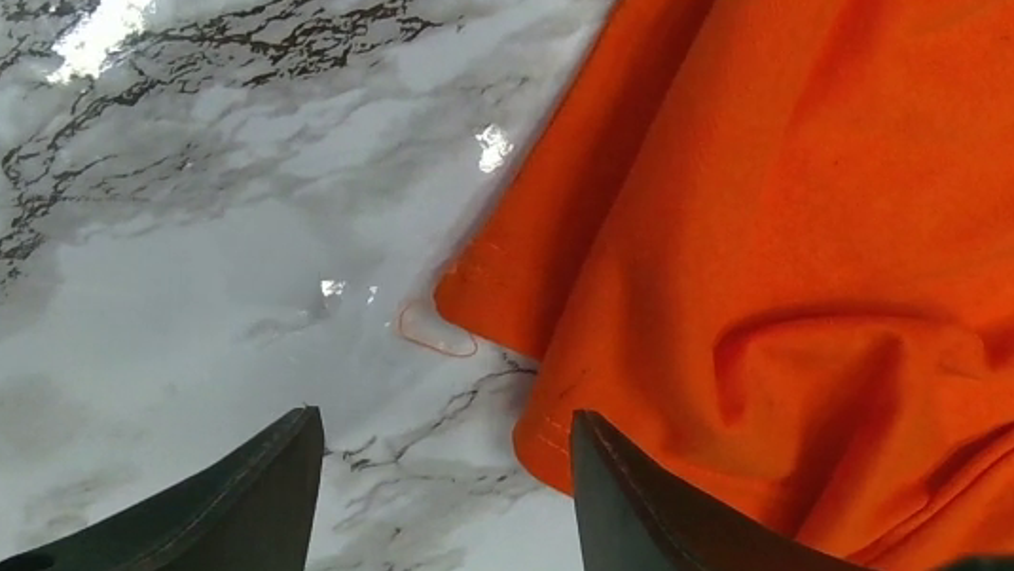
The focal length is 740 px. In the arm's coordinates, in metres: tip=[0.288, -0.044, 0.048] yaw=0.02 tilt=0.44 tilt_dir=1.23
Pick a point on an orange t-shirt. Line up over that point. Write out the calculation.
Orange t-shirt: at (781, 243)
Spot straight below the gripper: (426, 344)
Gap right in the picture: about 0.088 m
Gap up in the picture: about 0.021 m
Picture right, in the arm's axes = (cos(yaw), sin(yaw)) = (cos(0.02), sin(0.02)) = (1.000, 0.020)
Picture up, in the arm's axes = (-sin(yaw), cos(yaw)) = (-0.020, 1.000)
Move = gap right * picture right + gap up * picture up = 0.088 * (1.000, 0.020) + 0.021 * (-0.020, 1.000) = (0.088, 0.023) m
Goal = tip + move = (0.288, -0.044) + (0.088, 0.023) = (0.376, -0.021) m
Length of the move = sqrt(0.088^2 + 0.023^2) = 0.091 m
Lined up to begin with (within 0.02 m)? 0.091 >= 0.02, so no
